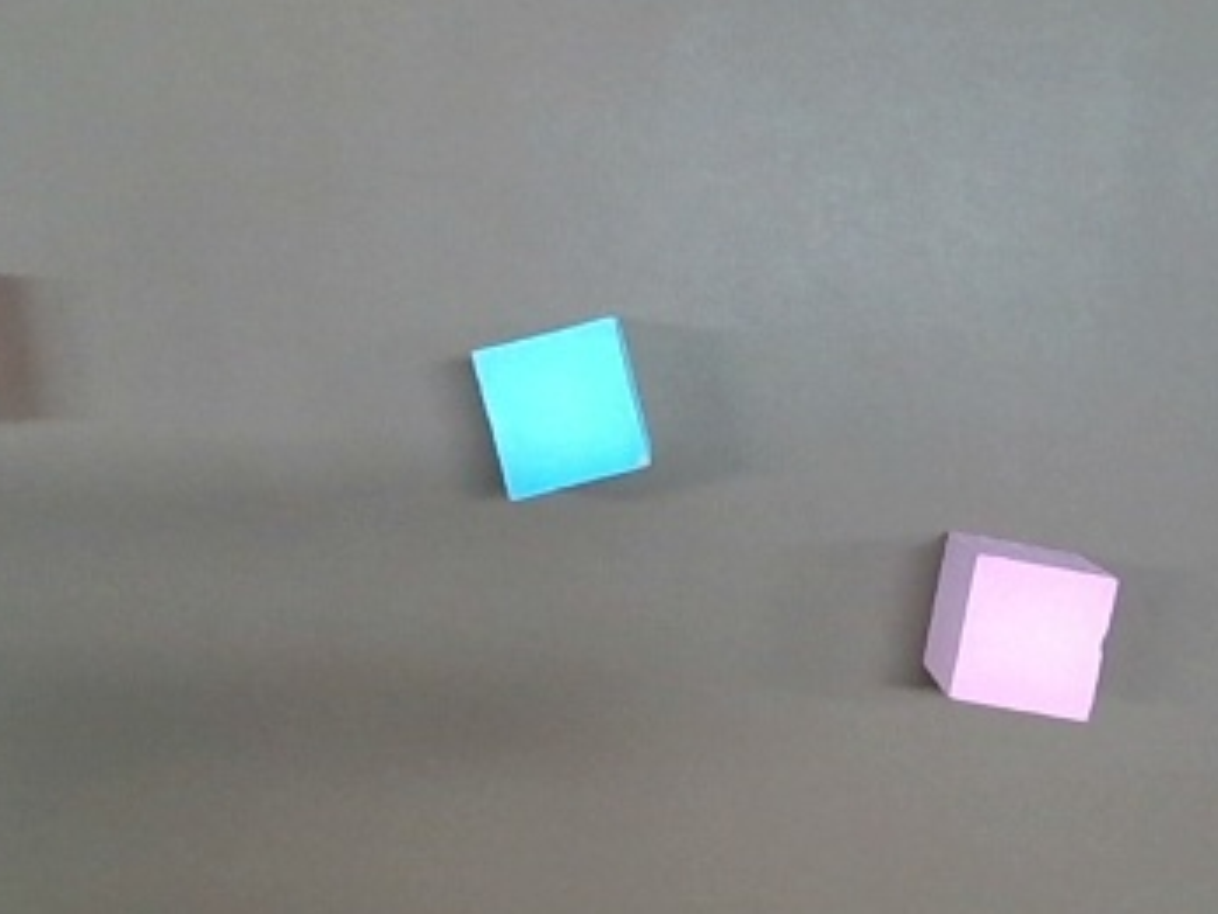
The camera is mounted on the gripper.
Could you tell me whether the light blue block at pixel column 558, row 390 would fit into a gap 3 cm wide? no
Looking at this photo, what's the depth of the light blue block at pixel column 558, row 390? 0.533 m
